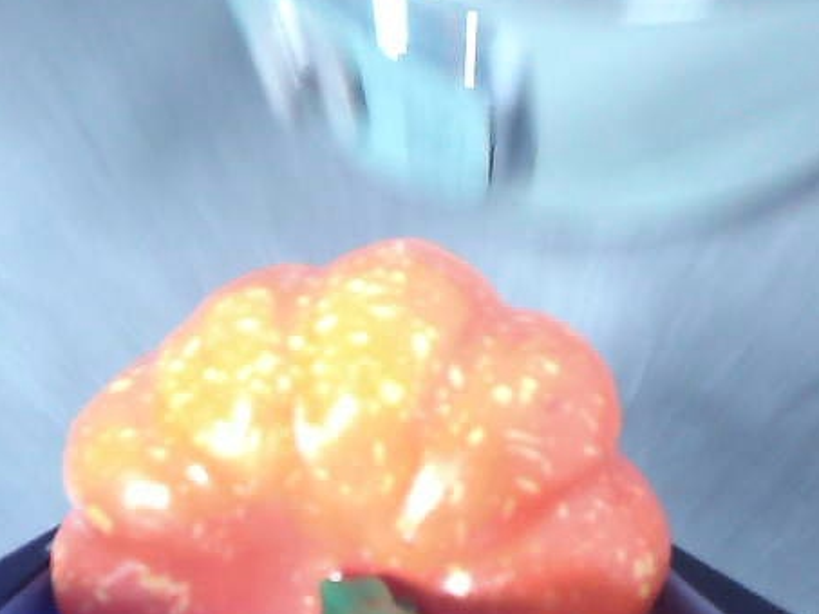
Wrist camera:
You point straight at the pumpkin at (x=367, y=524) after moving 0.002 meters to the right and 0.025 meters up.
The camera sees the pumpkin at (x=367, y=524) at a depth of 0.089 meters.
